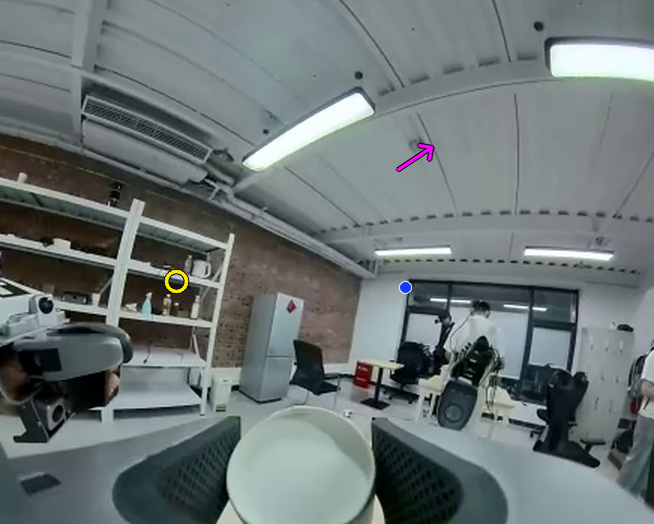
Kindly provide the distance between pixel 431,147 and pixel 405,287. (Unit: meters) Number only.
3.58

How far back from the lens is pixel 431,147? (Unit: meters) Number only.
1.95

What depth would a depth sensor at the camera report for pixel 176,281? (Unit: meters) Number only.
2.29

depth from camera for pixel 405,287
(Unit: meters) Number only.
5.04

